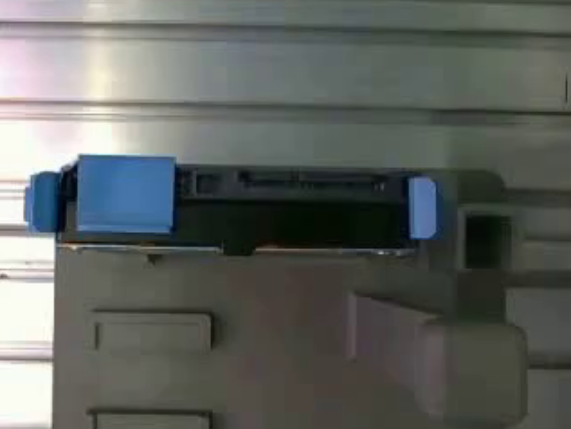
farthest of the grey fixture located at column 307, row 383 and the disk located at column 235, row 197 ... grey fixture
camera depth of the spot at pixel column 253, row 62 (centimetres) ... 35.7
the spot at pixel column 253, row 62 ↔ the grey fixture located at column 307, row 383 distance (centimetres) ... 15.9
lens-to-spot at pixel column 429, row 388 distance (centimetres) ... 21.7
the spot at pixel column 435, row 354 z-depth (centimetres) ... 21.5
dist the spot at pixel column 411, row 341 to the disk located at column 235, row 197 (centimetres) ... 8.1
